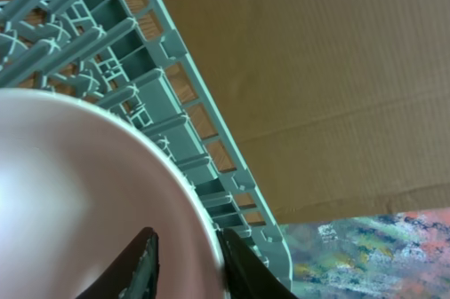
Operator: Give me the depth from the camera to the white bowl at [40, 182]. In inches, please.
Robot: 5 inches
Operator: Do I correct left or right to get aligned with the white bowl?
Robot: Left
